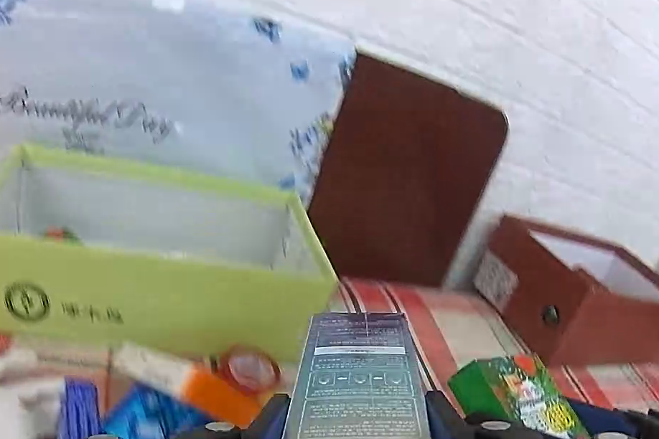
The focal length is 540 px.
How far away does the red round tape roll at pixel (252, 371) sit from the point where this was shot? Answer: Relative to the camera, the red round tape roll at pixel (252, 371) sits at a depth of 39 cm.
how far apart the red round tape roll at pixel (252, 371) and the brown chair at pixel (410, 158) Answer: In the real scene, the red round tape roll at pixel (252, 371) and the brown chair at pixel (410, 158) are separated by 30 cm, point to point.
